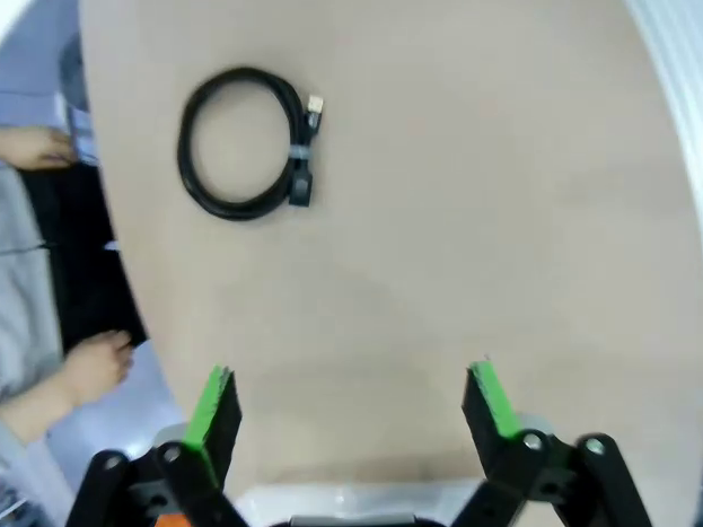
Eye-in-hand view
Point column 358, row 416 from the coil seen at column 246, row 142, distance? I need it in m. 0.289 meters
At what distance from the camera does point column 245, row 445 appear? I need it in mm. 435 millimeters
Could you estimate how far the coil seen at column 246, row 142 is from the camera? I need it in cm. 37.1 centimeters
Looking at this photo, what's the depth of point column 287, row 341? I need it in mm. 394 millimeters
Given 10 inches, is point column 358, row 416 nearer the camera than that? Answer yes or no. no
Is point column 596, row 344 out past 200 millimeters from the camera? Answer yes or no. yes
